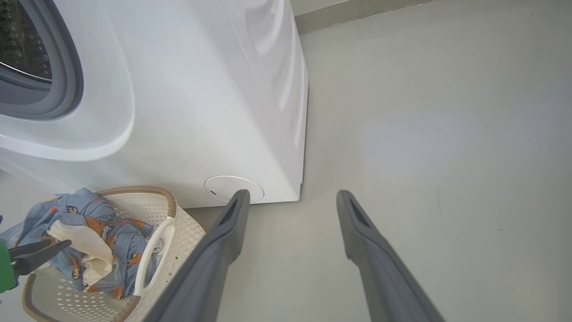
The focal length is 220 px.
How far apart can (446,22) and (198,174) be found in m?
0.806

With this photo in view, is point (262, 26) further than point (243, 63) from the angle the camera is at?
Yes

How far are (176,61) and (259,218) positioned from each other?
0.330 metres

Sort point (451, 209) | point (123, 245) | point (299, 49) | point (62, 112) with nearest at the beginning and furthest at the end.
point (62, 112) → point (451, 209) → point (123, 245) → point (299, 49)

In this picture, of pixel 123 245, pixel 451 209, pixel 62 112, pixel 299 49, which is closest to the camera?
pixel 62 112

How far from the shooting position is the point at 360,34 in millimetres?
754

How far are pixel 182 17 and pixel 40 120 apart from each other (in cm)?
31.9

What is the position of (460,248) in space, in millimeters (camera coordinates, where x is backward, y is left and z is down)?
(-317, -254, 131)

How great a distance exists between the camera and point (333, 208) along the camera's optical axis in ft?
1.366

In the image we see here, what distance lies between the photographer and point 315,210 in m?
0.426

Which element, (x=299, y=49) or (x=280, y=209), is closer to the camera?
(x=280, y=209)

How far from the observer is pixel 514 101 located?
42.4cm

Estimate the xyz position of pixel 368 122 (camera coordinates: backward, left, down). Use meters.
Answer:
(-0.513, -0.190, -0.084)

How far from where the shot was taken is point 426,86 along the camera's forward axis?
52.2 cm

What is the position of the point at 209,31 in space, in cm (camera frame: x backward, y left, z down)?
(-19.3, 6.7, -11.1)

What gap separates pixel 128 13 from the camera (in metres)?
0.175

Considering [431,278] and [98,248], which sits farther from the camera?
[98,248]

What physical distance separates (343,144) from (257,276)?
316 millimetres

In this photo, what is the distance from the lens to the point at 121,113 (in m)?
0.283

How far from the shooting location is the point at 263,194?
1.351 ft

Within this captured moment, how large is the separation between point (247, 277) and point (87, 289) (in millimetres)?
273

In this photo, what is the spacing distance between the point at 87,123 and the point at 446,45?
80.5cm

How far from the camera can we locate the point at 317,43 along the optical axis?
0.808m
